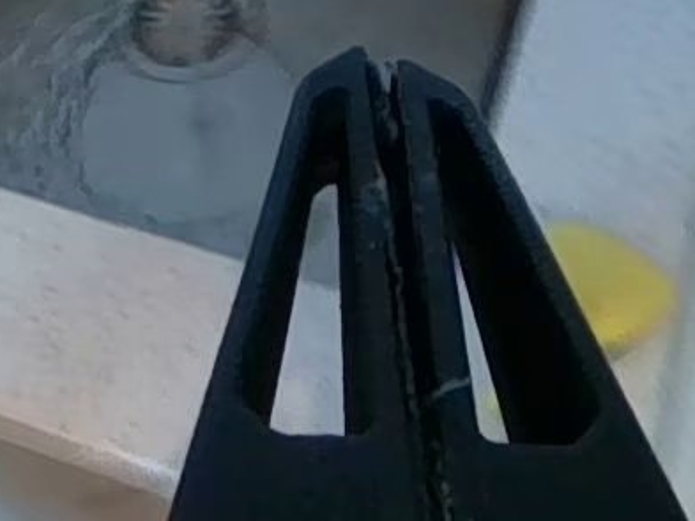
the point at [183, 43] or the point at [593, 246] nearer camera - The point at [593, 246]
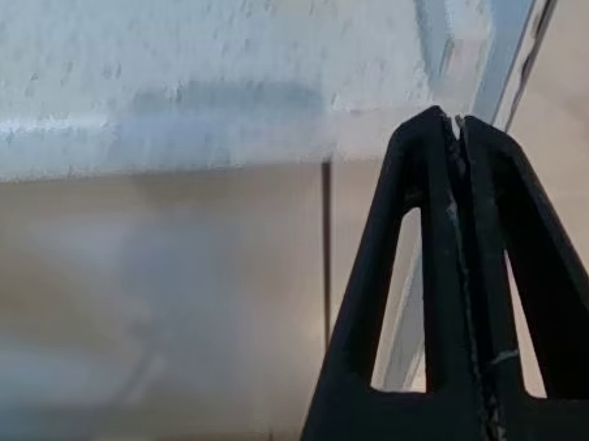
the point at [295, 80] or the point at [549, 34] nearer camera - The point at [549, 34]
